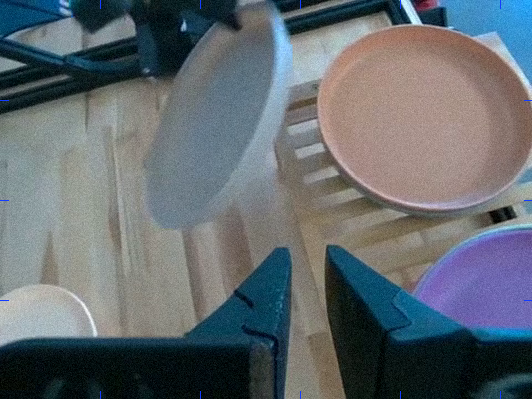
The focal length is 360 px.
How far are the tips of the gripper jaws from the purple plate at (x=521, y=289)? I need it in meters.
0.222 m
